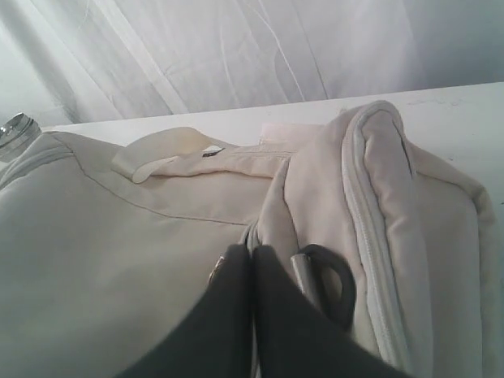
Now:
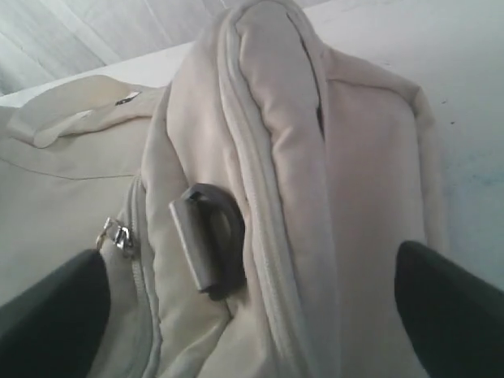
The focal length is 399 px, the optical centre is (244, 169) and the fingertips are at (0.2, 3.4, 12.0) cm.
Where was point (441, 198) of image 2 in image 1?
[498, 290]
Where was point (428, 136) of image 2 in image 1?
[490, 232]
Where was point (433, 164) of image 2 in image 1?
[490, 257]
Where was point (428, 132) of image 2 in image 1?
[490, 229]
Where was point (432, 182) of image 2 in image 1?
[490, 273]
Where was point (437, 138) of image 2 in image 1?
[498, 236]
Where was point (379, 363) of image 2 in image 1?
out of view
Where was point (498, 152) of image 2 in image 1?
out of view
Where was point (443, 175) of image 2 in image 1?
[501, 269]
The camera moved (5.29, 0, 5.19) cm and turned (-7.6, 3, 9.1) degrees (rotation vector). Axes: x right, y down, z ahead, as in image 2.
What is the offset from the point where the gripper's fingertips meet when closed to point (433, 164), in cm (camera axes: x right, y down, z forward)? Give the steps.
Match in image 1: (490, 257)
Lens distortion: small
Without the rotation = (490, 257) rotated by (7.6, -3, -9.1) degrees = (465, 165)
Parallax in x = 465 - 433 = 32 px
Pixels from centre = 465 - 244 = 221 px
Depth = (focal length * move right - pixels from centre * move ahead) / parallax = (399 * 5.29 - 221 * 5.19) / 32 = (2110.71 - 1146.99) / 32 = 963.72 / 32 = 30.1 cm
Right of the camera = (x - centre x) * depth / focal length = (433 - 244) * 30.1 / 399 = 14.3 cm
Down from the camera = (y - centre y) * depth / focal length = (164 - 169) * 30.1 / 399 = -0.4 cm
From the fingertips = (right, down, depth) - fingertips = (14.3, -0.4, 30.1) - (0.2, 3.4, 12.0) = (14.1, -3.8, 18.1) cm
If I closed now, would that point be between the fingertips? no
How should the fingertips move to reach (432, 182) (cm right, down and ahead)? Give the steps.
Match in image 1: (490, 273)
Lens distortion: small
Without the rotation = (490, 273) rotated by (7.6, -3, -9.1) degrees = (466, 180)
Parallax in x = 466 - 432 = 34 px
Pixels from centre = 466 - 244 = 222 px
Depth = (focal length * move right - pixels from centre * move ahead) / parallax = (399 * 5.29 - 222 * 5.19) / 34 = (2110.71 - 1152.18) / 34 = 958.53 / 34 = 28.2 cm
Right of the camera ≈ 13.1 cm
Down from the camera ≈ 0.9 cm
From the fingertips = (right, down, depth) - fingertips = (13.1, 0.9, 28.2) - (0.2, 3.4, 12.0) = (12.9, -2.5, 16.2) cm
If I closed now, would that point be between the fingertips? no
